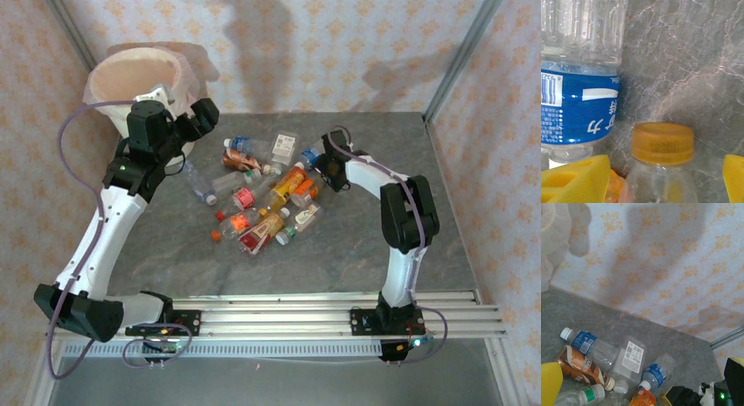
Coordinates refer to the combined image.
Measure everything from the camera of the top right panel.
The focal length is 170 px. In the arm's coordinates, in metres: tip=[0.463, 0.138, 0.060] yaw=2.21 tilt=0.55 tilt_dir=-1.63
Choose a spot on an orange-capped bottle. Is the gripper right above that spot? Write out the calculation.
Orange-capped bottle: pixel (662, 142)
Spot straight below the gripper: (666, 162)
Gap right in the image ≈ 0.000 m
Gap up in the image ≈ 0.013 m
Image right, in the arm's axes = (cos(yaw), sin(yaw)) = (cos(2.21), sin(2.21)) = (-0.597, 0.803)
Image up, in the arm's axes = (-sin(yaw), cos(yaw)) = (-0.803, -0.597)
Move = gap right × image right + gap up × image up = 0.000 × (-0.597, 0.803) + 0.013 × (-0.803, -0.597) = (-0.010, -0.008) m
Goal = tip + move = (0.463, 0.138) + (-0.010, -0.008) = (0.453, 0.130) m
Length of the move = √((-0.010)² + (-0.008)²) = 0.013 m
Lined up (within 0.02 m)? 0.013 < 0.02, so yes
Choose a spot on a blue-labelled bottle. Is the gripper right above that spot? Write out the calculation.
Blue-labelled bottle: pixel (571, 109)
Spot straight below the gripper: (666, 162)
Gap right in the image ≈ -0.056 m
Gap up in the image ≈ 0.028 m
Image right, in the arm's axes = (cos(yaw), sin(yaw)) = (cos(2.21), sin(2.21)) = (-0.597, 0.803)
Image up, in the arm's axes = (-sin(yaw), cos(yaw)) = (-0.803, -0.597)
Move = gap right × image right + gap up × image up = -0.056 × (-0.597, 0.803) + 0.028 × (-0.803, -0.597) = (0.011, -0.062) m
Goal = tip + move = (0.463, 0.138) + (0.011, -0.062) = (0.474, 0.076) m
Length of the move = √(0.011² + (-0.062)²) = 0.063 m
Lined up (within 0.02 m)? 0.063 ≥ 0.02, so no
